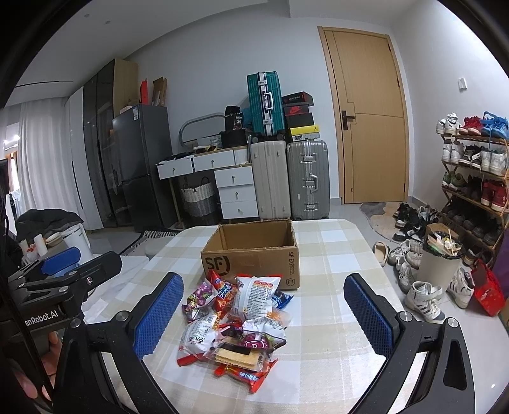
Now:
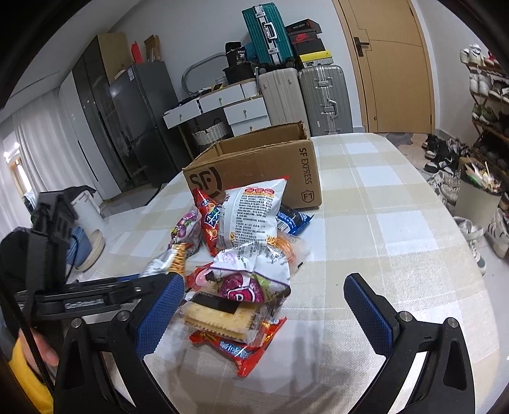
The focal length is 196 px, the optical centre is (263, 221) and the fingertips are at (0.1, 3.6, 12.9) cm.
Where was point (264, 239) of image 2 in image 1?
[265, 313]
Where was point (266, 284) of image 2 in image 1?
[271, 339]
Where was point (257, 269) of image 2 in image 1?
[266, 331]
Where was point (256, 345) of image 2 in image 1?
[262, 373]
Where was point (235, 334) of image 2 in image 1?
[251, 366]
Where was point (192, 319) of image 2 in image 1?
[222, 357]
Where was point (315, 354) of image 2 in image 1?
[295, 379]
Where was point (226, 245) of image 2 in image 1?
[238, 314]
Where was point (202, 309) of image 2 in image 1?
[228, 352]
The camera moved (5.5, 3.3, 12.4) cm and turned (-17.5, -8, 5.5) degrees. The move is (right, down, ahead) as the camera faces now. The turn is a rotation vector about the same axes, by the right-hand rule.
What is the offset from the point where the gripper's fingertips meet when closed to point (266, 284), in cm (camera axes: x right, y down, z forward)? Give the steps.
Same point in image 1: (271, 339)
Lens distortion: too large to triangulate
Depth by eye ≈ 14.0 cm
Right of the camera = (x - centre x) * depth / focal length = (266 - 263) * 14.0 / 196 = 0.2 cm
Down from the camera = (y - centre y) * depth / focal length = (284 - 221) * 14.0 / 196 = 4.5 cm
Offset = (right, down, depth) - fingertips = (0.2, 4.5, 14.0) - (0.1, 3.6, 12.9) = (0.1, 0.9, 1.1) cm
Between the fingers? maybe
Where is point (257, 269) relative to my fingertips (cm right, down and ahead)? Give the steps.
Same point in image 1: (266, 331)
Lens distortion: noticeable, but triangulation still works here
With the camera's turn undone = (266, 331) rotated by (17.5, 8, -5.5) degrees = (299, 261)
Parallax in x = 299 - 257 = 42 px
Pixels from centre = 299 - 263 = 36 px
Depth = (focal length * move right - pixels from centre * move ahead) / parallax = (196 * 5.5 - 36 * 12.4) / 42 = (1078 - 446.4) / 42 = 631.6 / 42 = 15.0 cm
Right of the camera = (x - centre x) * depth / focal length = (257 - 263) * 15.0 / 196 = -0.5 cm
Down from the camera = (y - centre y) * depth / focal length = (269 - 221) * 15.0 / 196 = 3.7 cm
Offset = (right, down, depth) - fingertips = (-0.5, 3.7, 15.0) - (0.1, 3.6, 12.9) = (-0.6, 0.1, 2.1) cm
Between the fingers? no
